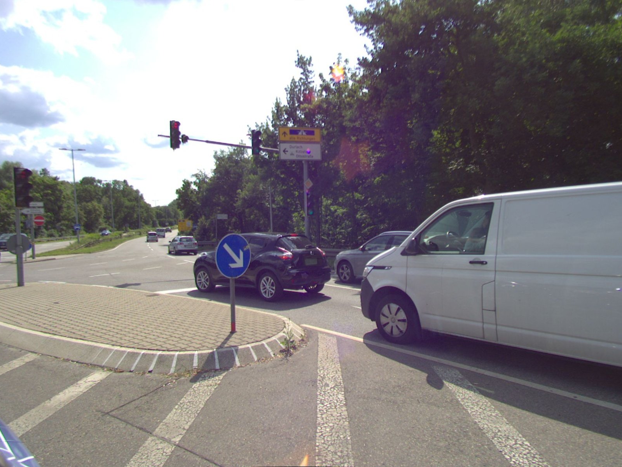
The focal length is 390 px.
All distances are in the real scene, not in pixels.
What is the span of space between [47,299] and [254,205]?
23.8 m

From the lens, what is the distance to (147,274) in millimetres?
15706

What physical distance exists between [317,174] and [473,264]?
67.5 feet

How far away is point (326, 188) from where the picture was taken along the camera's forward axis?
21.8m

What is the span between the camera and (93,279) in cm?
1428

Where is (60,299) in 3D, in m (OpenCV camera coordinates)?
(-5.75, 1.48, 8.77)

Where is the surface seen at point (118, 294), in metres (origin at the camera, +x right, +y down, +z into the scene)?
(-4.86, 1.48, 9.67)

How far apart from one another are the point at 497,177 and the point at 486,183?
1.65 ft

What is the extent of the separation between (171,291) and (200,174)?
3165 centimetres

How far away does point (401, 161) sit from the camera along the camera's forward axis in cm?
1750

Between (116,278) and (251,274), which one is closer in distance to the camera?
(251,274)

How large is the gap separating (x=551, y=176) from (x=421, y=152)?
5081 mm

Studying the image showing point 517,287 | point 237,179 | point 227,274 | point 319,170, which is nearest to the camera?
point 517,287

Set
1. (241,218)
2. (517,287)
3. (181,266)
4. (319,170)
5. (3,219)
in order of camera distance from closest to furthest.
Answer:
(517,287) → (181,266) → (319,170) → (241,218) → (3,219)

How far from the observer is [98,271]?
709 inches

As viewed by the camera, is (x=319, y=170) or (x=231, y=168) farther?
(x=231, y=168)

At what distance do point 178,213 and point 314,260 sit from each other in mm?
53280

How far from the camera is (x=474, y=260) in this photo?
440 cm

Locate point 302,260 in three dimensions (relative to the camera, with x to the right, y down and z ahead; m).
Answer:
(-0.19, 0.58, 8.71)

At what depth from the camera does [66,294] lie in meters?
9.96

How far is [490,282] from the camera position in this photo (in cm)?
424

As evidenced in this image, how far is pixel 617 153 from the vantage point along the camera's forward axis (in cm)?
1324

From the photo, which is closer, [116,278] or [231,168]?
[116,278]
